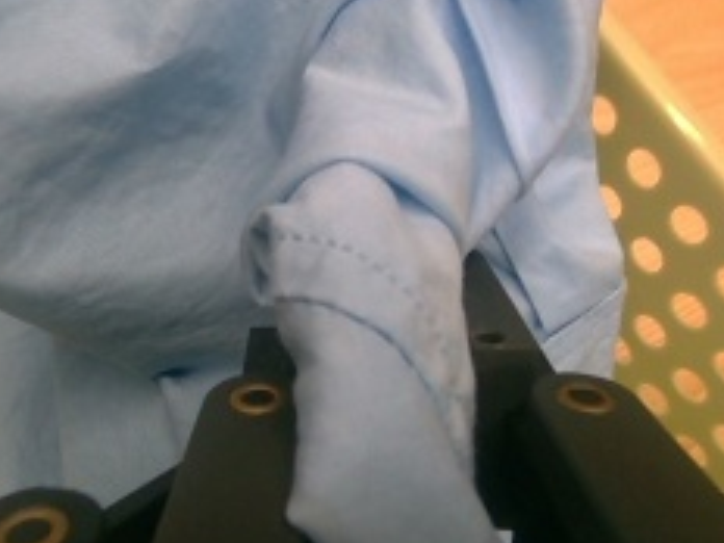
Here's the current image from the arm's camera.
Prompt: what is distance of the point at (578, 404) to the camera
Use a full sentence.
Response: The depth at the point at (578, 404) is 0.075 meters.

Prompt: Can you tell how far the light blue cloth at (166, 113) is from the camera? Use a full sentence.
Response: The depth at the light blue cloth at (166, 113) is 0.107 meters.

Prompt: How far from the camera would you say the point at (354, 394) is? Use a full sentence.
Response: The point at (354, 394) appears at a camera distance of 0.067 meters.

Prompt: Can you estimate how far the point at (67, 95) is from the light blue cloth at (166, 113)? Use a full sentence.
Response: The Euclidean distance from the light blue cloth at (166, 113) to the point at (67, 95) measures 0.016 meters.

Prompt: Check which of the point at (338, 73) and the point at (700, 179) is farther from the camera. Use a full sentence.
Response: In terms of distance to the camera, between the point at (338, 73) and the point at (700, 179) the larger belongs to the point at (700, 179).

